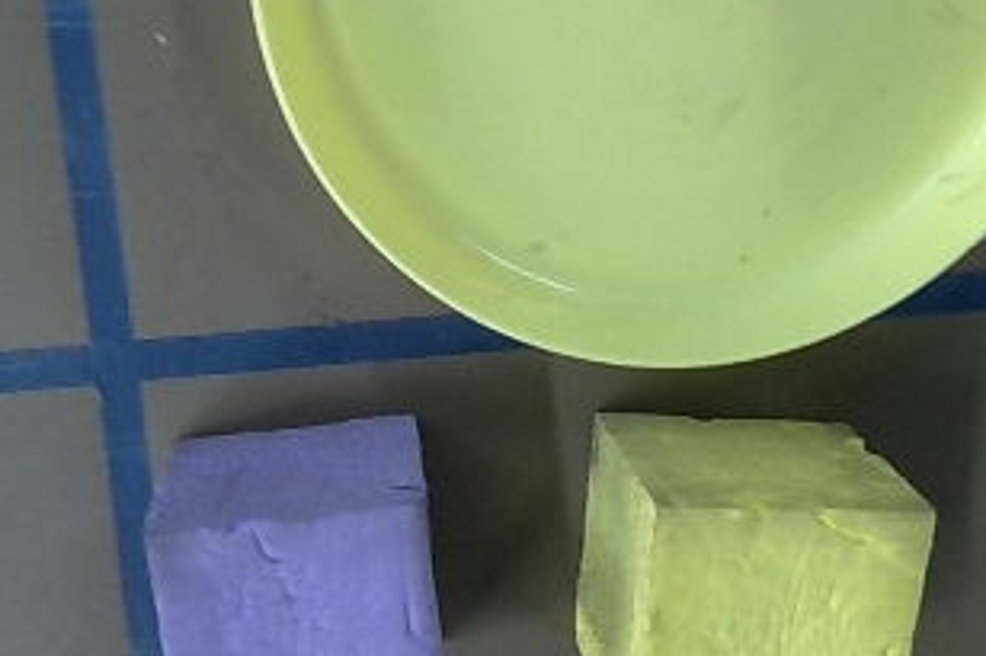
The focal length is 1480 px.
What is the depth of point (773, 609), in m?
0.302
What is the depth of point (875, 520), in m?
0.297
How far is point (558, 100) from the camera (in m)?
0.322
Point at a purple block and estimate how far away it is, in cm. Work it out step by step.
Position in the image: (286, 536)
Edges: (162, 620), (432, 590)
Apparent size = sqrt((432 - 162)^2 + (620 - 590)^2) = 272 px
Actual size ≈ 5.4 cm
Depth = focal length * actual size / apparent size = 1480 * 5.4 / 272 = 29.4 cm
